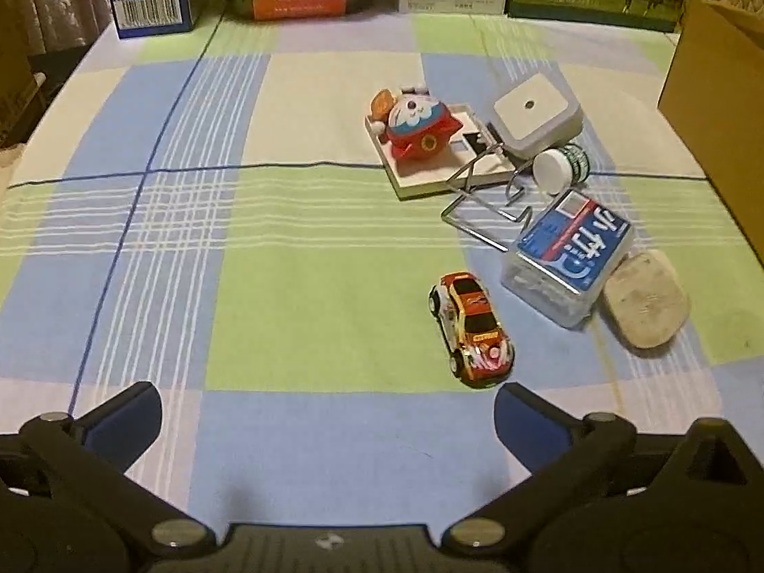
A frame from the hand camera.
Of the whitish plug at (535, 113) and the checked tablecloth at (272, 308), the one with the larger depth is the whitish plug.
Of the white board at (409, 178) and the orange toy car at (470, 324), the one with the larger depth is the white board.
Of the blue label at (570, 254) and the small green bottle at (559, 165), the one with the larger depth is the small green bottle.
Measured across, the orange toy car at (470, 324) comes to 2.9 centimeters.
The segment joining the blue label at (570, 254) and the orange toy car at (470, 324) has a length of 7.4 centimeters.
